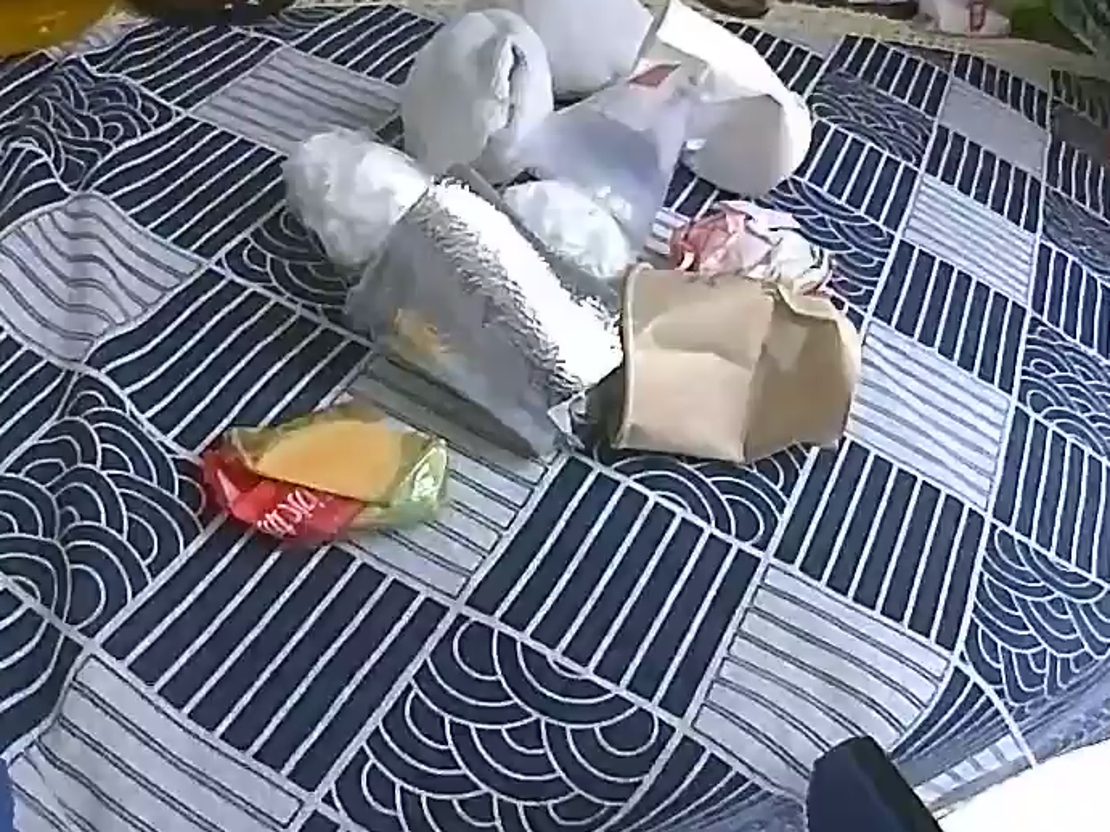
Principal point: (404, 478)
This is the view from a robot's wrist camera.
Assuming the axes x right, y down, z forward, what is the location of the silver foil wrapper in inches relative to the camera?

(0.5, -2.2, 11.5)

